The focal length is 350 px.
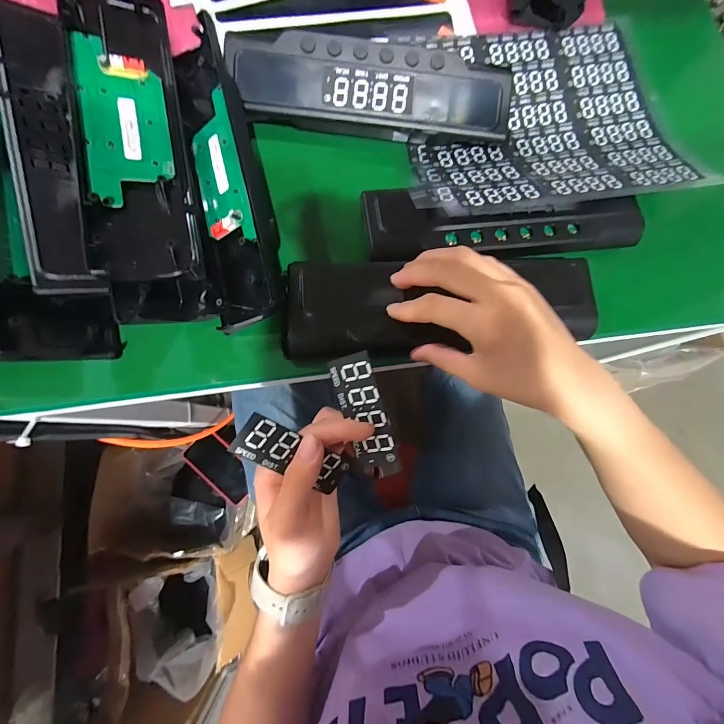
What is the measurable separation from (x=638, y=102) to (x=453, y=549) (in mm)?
500

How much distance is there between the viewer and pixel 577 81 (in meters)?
0.342

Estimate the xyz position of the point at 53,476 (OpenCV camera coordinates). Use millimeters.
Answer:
(-757, 284, 904)

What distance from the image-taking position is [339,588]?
37.1 centimetres

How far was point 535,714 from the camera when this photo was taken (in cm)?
17.9

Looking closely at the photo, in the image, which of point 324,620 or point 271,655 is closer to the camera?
point 271,655

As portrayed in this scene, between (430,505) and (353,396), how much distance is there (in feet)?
1.038

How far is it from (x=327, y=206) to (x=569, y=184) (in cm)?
21.3

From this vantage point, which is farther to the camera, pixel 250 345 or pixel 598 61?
pixel 598 61

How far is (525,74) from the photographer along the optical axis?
1.110 feet

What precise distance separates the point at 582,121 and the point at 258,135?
316 mm

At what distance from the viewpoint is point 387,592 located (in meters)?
0.303

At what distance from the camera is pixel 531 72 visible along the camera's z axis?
0.338m

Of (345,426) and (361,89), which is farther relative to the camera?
(361,89)

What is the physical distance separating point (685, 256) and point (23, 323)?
62.9 cm

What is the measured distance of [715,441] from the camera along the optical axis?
111.4 cm

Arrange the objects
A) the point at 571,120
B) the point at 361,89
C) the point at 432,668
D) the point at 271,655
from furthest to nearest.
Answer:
the point at 571,120
the point at 361,89
the point at 271,655
the point at 432,668

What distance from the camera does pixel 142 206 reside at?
265 millimetres

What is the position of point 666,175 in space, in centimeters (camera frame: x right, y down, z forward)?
(27.9, -17.0, 30.2)

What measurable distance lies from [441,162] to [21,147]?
1.055 feet

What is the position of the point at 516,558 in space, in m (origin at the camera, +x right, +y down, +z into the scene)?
(0.175, 0.219, 0.376)

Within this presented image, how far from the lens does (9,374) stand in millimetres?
279

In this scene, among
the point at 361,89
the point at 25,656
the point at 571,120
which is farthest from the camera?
the point at 25,656
